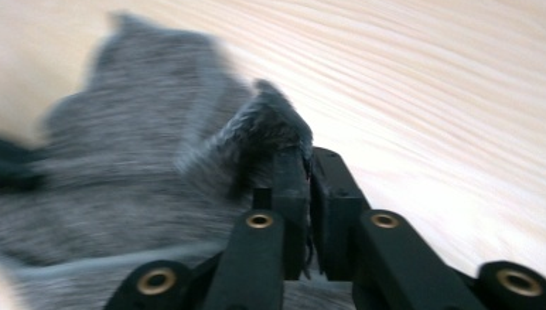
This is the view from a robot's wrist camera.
From the look of it, point column 355, row 102 is 20.6 cm from the camera.
The z-distance from the camera to point column 508, row 180 is 17.1 cm.
The real-world distance between point column 508, row 180 and point column 410, row 130 is approximately 5.9 cm.
Point column 327, row 19 is at a depth of 24.8 cm.
